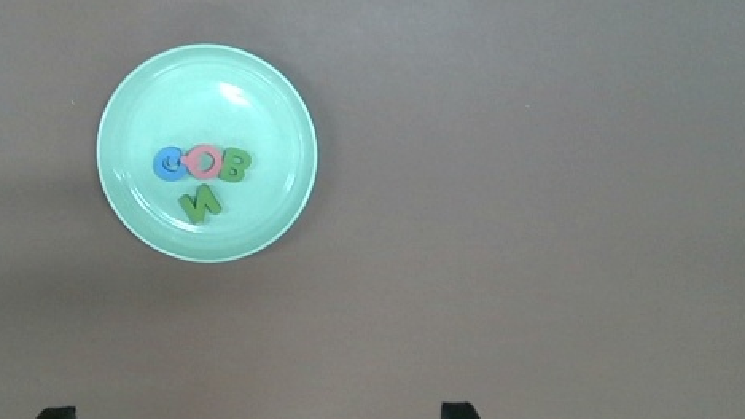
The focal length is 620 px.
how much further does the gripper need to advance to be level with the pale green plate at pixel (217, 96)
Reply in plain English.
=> Approximately 16.5 inches.
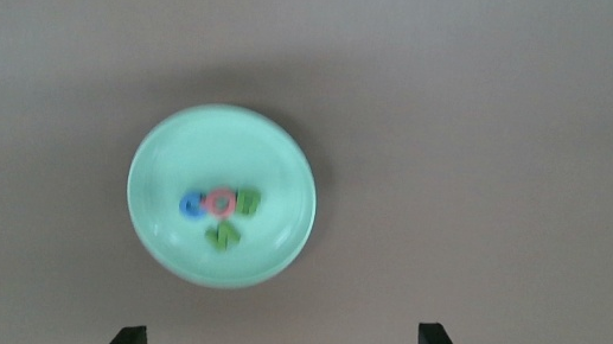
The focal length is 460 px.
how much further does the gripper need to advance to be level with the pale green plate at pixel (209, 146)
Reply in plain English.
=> Approximately 12.9 inches.
